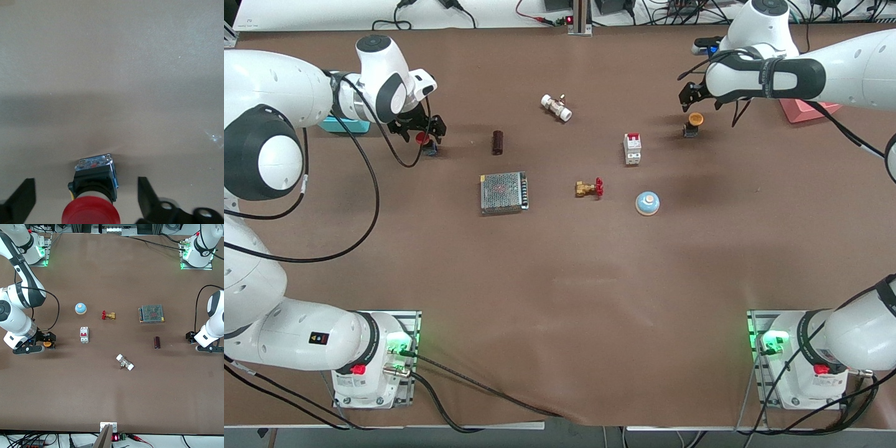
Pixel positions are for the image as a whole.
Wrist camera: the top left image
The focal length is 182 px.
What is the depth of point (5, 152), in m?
0.187
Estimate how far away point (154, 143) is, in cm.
18.2
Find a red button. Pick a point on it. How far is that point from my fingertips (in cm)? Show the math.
Where the fingertips would meet: pixel (87, 182), depth ≈ 16.4 cm
Red button: pixel (92, 209), depth ≈ 11.1 cm
Ahead = object depth - fingertip depth = 11.1 - 16.4 = -5.3 cm
Right of the fingertips ≈ 0.6 cm
Down from the fingertips ≈ -0.3 cm
Total distance = √(ahead² + right² + down²) = √((-5.3)² + 0.6² + (-0.3)²) = 5.3 cm
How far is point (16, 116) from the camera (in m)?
0.179
